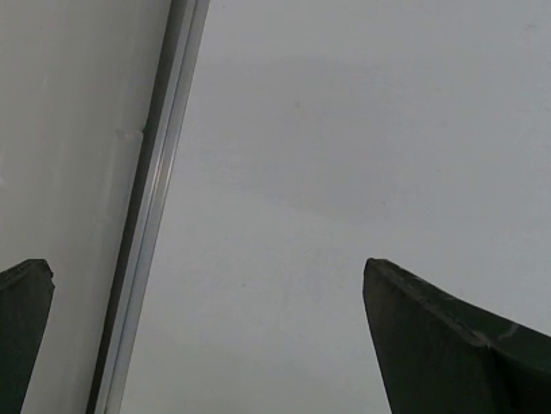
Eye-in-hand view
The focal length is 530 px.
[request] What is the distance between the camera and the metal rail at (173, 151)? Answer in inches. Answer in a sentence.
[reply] Relative to the camera, the metal rail at (173, 151) sits at a depth of 17.6 in.
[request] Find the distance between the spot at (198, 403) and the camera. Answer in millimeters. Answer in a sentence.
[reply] Looking through the camera, the spot at (198, 403) is about 383 mm away.
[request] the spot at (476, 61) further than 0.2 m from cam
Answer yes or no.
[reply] yes
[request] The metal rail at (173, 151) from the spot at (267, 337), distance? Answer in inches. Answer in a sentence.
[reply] The real-world distance between the metal rail at (173, 151) and the spot at (267, 337) is approximately 7.0 in.
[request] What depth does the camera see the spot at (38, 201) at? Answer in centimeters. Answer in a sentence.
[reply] The z-distance from the camera to the spot at (38, 201) is 41.2 cm.
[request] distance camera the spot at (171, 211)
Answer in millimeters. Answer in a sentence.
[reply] From where the picture was taken, the spot at (171, 211) is about 428 mm away.
